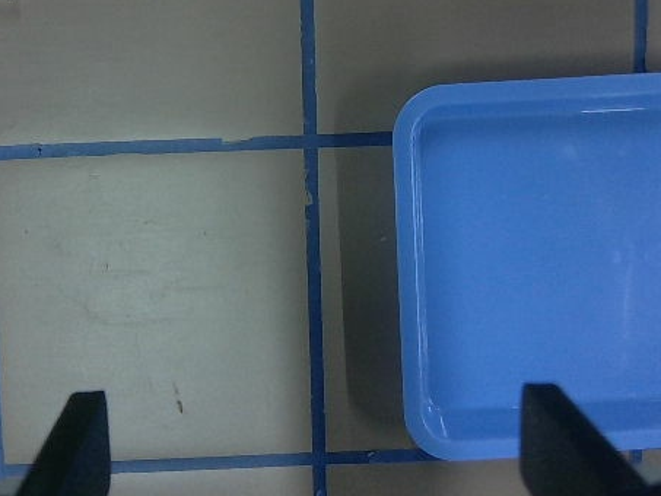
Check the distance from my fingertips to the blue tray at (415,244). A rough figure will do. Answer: That's about 0.33 m.
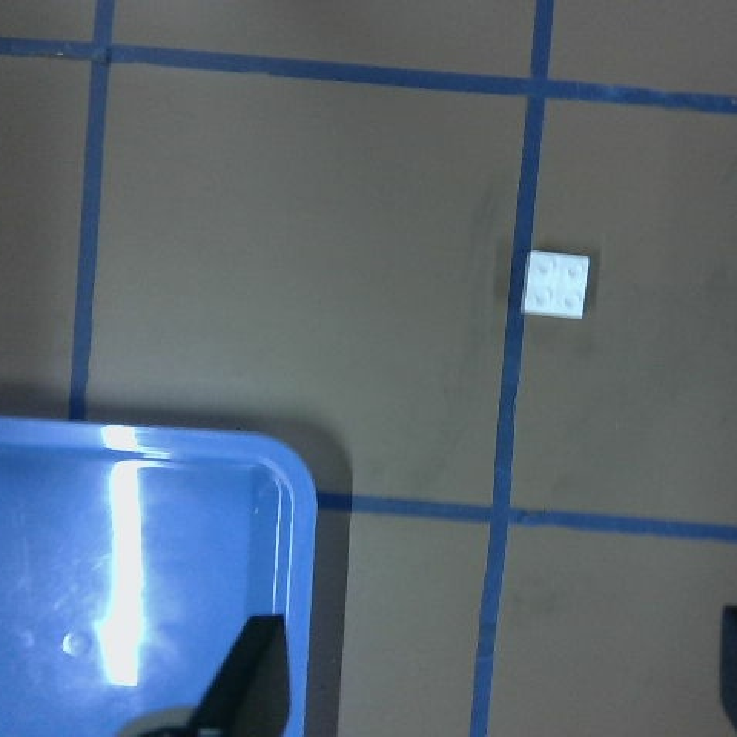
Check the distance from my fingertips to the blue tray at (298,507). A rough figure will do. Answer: That's about 0.23 m.
